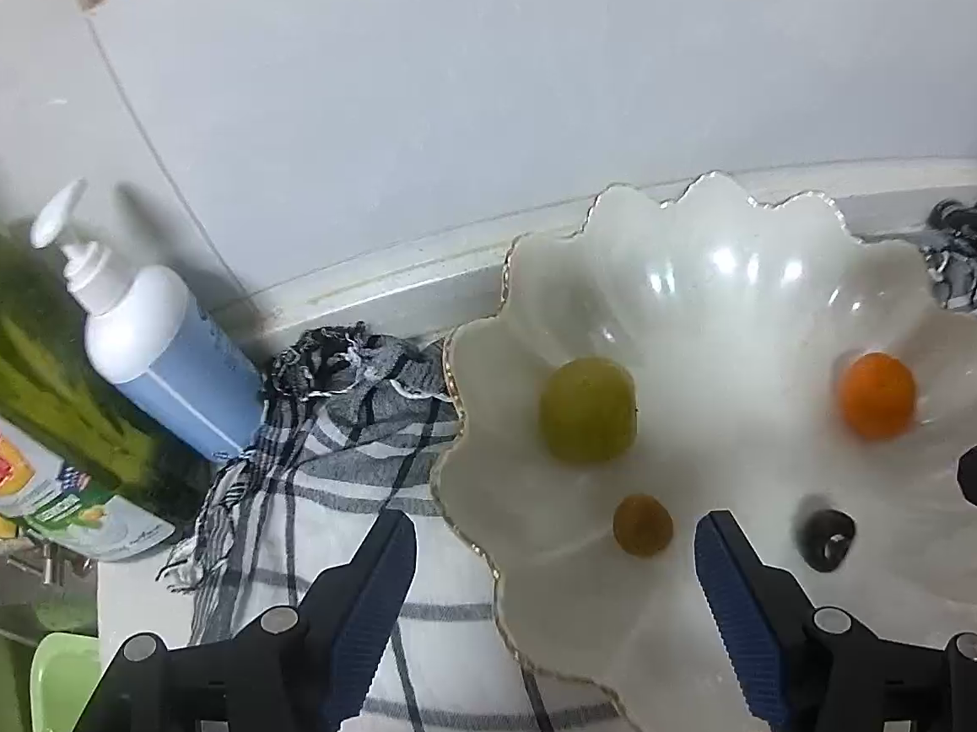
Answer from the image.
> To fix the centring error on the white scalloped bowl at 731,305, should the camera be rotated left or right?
Right
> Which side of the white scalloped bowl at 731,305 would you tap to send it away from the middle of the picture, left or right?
Left
